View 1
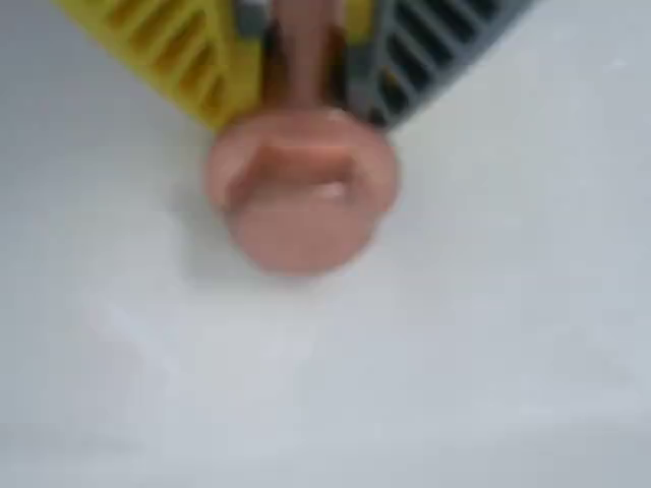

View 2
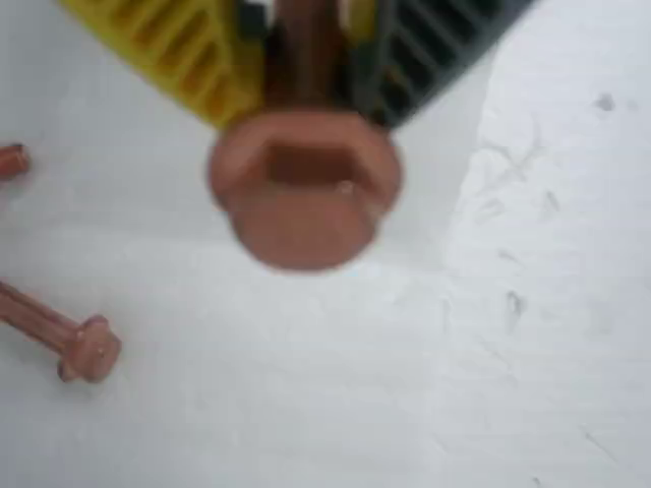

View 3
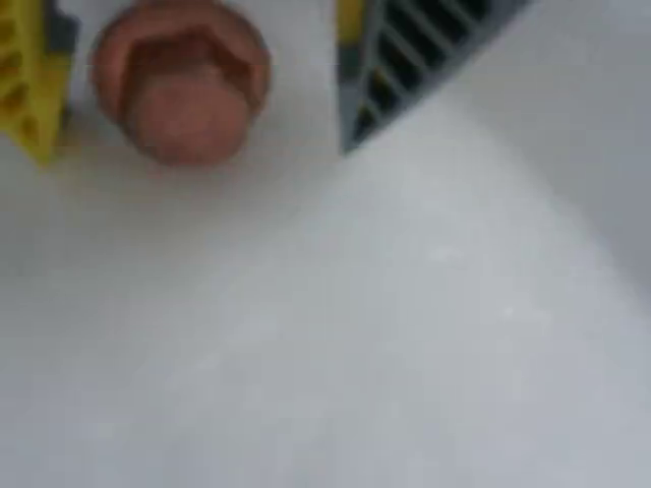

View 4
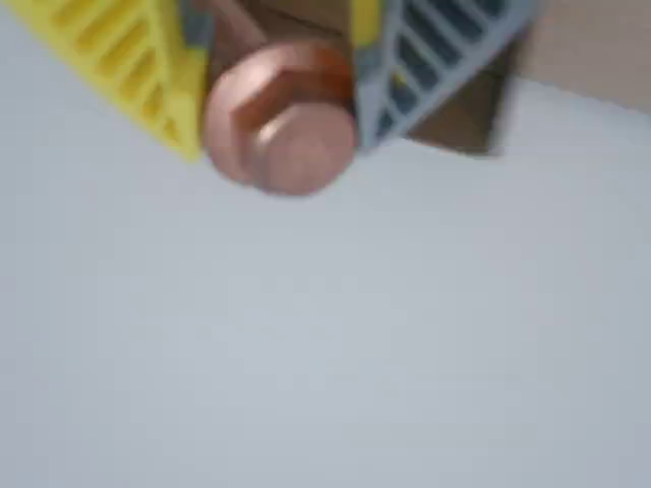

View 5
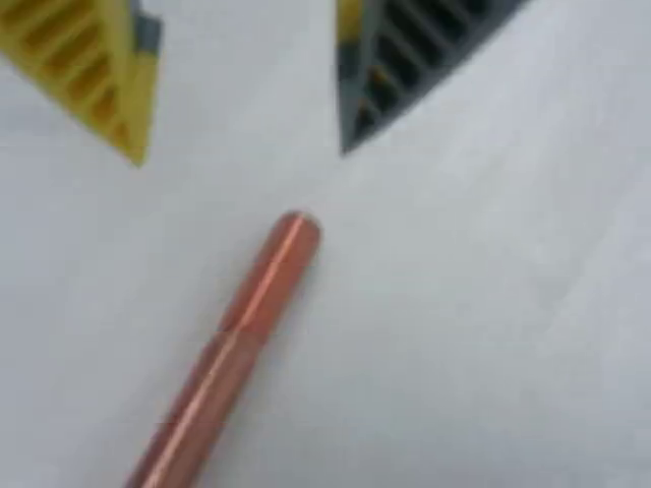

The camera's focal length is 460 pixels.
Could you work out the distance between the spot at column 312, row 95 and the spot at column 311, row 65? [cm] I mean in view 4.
0.5 cm

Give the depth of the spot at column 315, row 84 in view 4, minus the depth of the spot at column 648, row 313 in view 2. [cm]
-18.6 cm

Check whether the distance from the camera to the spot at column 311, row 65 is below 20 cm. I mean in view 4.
Yep

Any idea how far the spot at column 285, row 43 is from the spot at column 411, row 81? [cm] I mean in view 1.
2.5 cm

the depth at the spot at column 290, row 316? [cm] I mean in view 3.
14.0 cm

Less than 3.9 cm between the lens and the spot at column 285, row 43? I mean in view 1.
Nope

